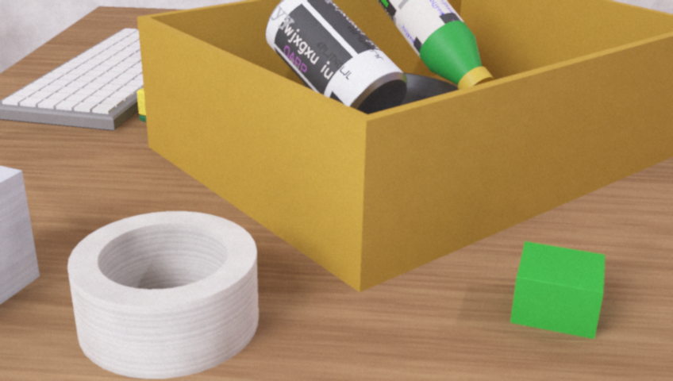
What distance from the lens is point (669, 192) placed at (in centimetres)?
67.5

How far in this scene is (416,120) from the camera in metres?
0.505

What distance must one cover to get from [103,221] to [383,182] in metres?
0.231

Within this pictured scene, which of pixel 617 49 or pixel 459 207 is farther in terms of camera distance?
pixel 617 49

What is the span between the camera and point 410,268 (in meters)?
0.555

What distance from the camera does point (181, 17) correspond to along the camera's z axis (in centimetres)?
70.4

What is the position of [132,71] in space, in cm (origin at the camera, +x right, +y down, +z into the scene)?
(-22.3, -13.0, 88.3)

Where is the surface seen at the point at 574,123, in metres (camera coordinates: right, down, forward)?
(0.183, -0.051, 0.619)

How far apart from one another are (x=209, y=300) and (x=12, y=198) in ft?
0.516

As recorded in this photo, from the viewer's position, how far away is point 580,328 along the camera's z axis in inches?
19.24

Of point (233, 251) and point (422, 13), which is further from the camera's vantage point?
point (422, 13)

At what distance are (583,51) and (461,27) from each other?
0.527 ft

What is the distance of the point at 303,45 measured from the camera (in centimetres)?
66.6

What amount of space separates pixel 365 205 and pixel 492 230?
5.50 inches

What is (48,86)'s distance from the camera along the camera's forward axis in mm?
831

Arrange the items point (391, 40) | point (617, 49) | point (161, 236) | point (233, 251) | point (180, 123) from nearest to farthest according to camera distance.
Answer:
point (233, 251) < point (161, 236) < point (617, 49) < point (180, 123) < point (391, 40)

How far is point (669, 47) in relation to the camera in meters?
0.667
